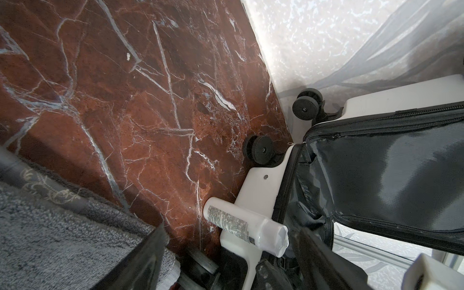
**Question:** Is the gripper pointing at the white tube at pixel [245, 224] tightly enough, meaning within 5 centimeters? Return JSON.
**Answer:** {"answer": false}

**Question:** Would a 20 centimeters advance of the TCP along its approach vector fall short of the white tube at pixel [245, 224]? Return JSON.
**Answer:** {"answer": false}

